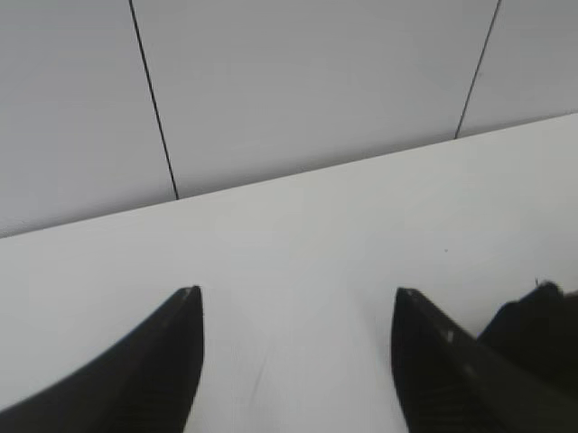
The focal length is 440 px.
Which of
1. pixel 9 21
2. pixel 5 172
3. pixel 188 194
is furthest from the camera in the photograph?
pixel 188 194

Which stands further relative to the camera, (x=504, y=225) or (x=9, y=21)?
(x=504, y=225)

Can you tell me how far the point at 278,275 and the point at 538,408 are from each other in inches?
13.58

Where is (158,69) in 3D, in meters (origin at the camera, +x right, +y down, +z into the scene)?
(-0.125, -0.127, 0.429)

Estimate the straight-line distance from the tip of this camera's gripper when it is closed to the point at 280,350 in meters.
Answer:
0.251

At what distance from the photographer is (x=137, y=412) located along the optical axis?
7.4cm

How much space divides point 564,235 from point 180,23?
0.426m

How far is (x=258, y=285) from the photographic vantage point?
398 mm

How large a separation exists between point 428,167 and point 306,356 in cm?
28.0

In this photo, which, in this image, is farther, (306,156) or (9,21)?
(306,156)

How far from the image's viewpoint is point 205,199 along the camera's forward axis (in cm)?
47.3

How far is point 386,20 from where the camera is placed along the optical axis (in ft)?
1.578

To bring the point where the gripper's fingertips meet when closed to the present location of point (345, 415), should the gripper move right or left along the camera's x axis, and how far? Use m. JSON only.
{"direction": "right", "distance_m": 0.038}

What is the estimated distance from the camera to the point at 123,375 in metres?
0.076

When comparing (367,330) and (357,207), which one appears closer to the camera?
(367,330)

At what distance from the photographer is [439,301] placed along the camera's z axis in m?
0.392

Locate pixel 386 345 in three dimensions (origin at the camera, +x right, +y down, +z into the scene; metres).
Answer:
(0.078, 0.117, 0.360)

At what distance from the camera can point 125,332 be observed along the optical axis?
0.361m

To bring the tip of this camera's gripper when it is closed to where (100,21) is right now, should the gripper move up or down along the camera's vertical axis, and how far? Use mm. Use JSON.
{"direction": "up", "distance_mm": 185}

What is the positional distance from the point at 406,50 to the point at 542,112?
0.916 ft

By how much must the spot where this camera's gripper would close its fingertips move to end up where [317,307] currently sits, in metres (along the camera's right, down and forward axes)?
(0.022, 0.060, 0.264)

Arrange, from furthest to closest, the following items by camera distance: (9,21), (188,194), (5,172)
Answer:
(188,194) > (5,172) > (9,21)

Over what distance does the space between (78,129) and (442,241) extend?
37.5 centimetres

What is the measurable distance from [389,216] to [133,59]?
0.962 ft

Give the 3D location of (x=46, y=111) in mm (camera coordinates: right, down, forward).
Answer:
(-224, -84, 415)

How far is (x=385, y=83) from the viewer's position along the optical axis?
0.538 metres

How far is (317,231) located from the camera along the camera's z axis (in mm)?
446
